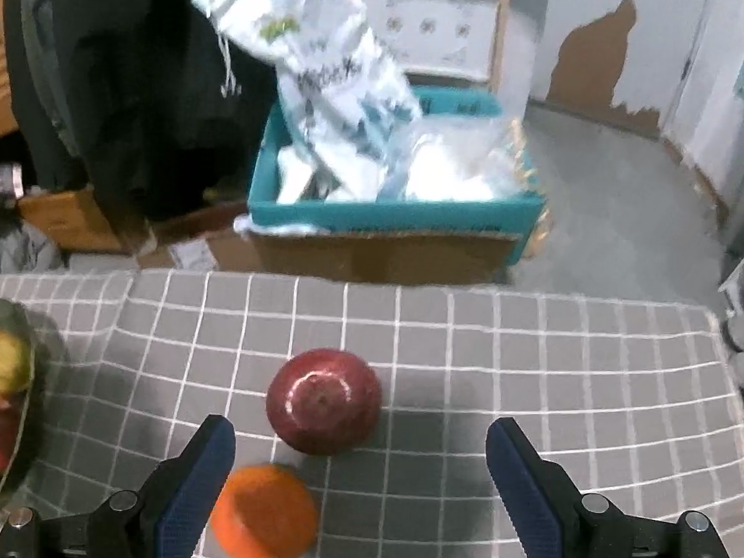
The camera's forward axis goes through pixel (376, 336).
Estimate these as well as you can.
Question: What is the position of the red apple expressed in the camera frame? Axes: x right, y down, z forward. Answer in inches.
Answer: -0.8, 1.8, 8.8

